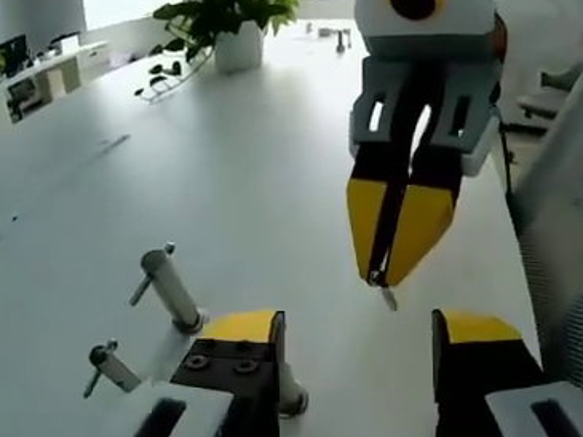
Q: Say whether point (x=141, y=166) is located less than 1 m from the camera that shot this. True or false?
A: True.
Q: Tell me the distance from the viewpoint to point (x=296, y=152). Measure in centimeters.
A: Approx. 42.4 cm.
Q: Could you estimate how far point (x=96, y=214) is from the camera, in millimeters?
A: Approx. 355 mm.
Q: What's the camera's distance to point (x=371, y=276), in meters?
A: Approx. 0.148 m.
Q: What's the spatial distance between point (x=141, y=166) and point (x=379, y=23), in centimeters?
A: Approx. 38.6 cm.
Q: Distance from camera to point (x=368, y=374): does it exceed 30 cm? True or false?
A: False.
